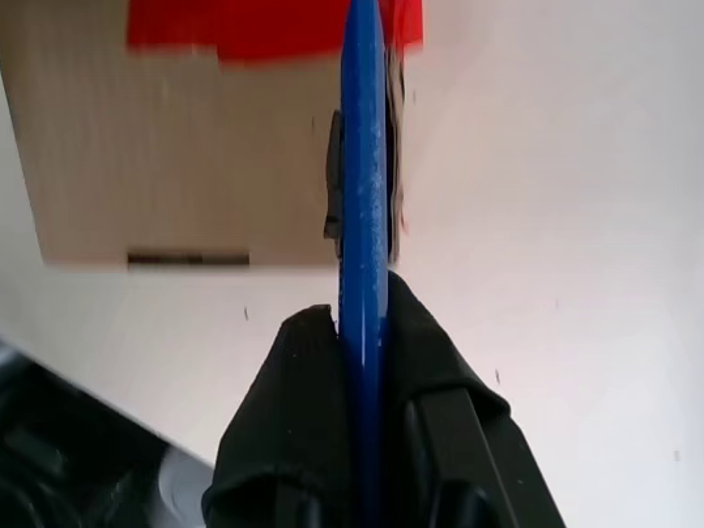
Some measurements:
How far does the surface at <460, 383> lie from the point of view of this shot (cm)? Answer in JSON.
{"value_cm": 6.4}

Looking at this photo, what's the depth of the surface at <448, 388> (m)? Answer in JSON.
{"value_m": 0.063}

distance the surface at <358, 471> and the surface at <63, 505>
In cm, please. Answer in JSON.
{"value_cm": 34.9}

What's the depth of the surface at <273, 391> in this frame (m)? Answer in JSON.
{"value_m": 0.064}

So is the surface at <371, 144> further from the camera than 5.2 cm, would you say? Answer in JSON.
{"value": true}

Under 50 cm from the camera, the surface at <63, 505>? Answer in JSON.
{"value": true}

